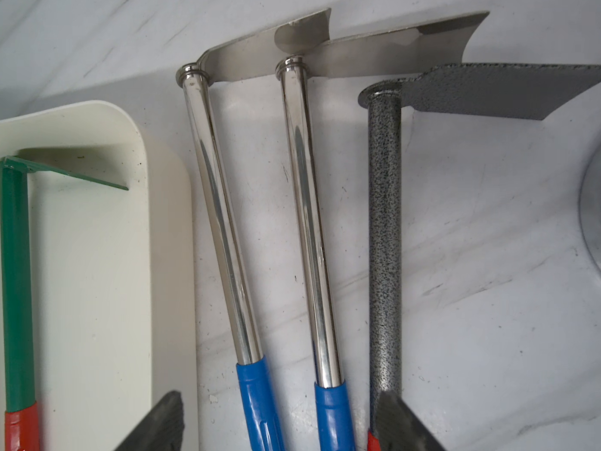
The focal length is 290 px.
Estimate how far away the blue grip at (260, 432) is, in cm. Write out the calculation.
Real size ≈ 2.6 cm
Edges: (248, 435), (280, 429)
Size in pixels = sqrt((280 - 248)^2 + (435 - 429)^2) = 33 px
Distance = focal length * real size / size in pixels = 290 * 2.6 / 33 = 22.8 cm
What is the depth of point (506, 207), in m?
0.215
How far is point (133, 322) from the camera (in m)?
0.283
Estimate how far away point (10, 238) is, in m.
0.291
